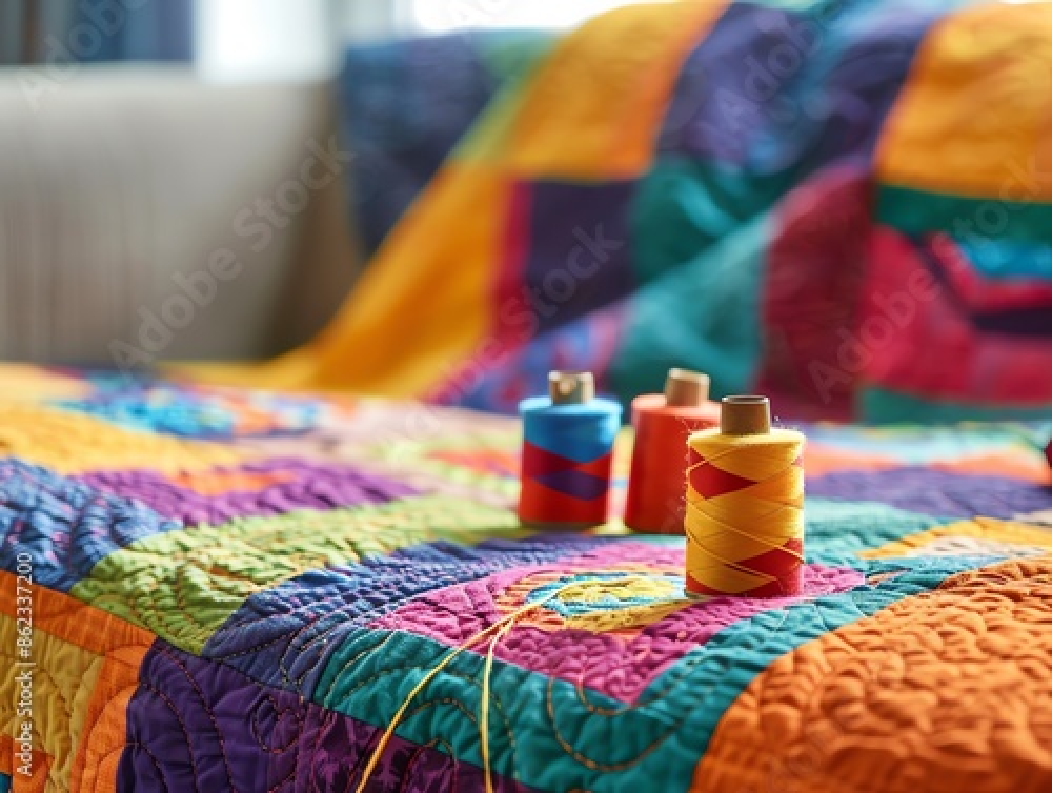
What distance separates the blue thread spool at column 567, row 453 from the red thread spool at column 665, row 451? Round it. -> Estimated: 4 cm.
The length of the red thread spool at column 665, row 451 is what? Round it. -> Roughly 6 cm.
Is it the red thread spool at column 665, row 451 or the sewing thread coil at column 745, row 505 that's closer to the camera? -> The sewing thread coil is nearer the lens.
